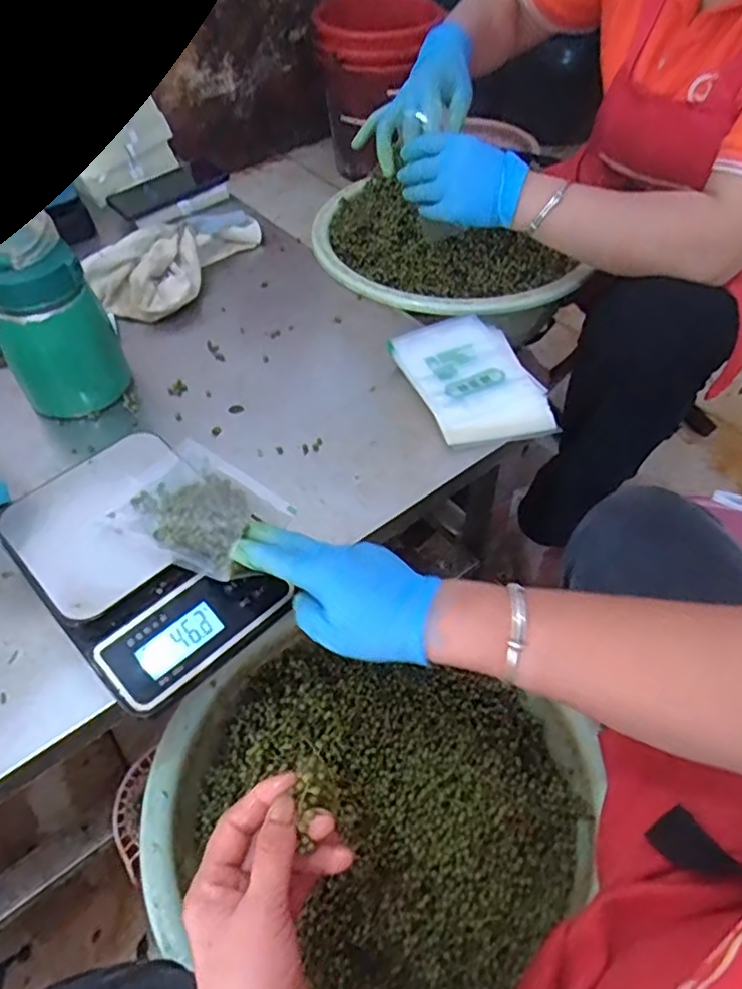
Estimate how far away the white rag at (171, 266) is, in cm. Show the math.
Edges: (101, 303), (256, 219)
Real span ≈ 22.4 cm
Apparent span = √((256 − 101)² + (303 − 219)²) = 176 px
Focal length ≈ 630 px
Depth = focal length × real span ÷ apparent span = 630 × 22.4 ÷ 176 = 80.2 cm
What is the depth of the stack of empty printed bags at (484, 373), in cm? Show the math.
Edges: (390, 341), (558, 431)
Real span ≈ 19.5 cm
Apparent span = √((558 − 390)² + (431 − 341)²) = 191 px
Depth = focal length × real span ÷ apparent span = 630 × 19.5 ÷ 191 = 64.3 cm
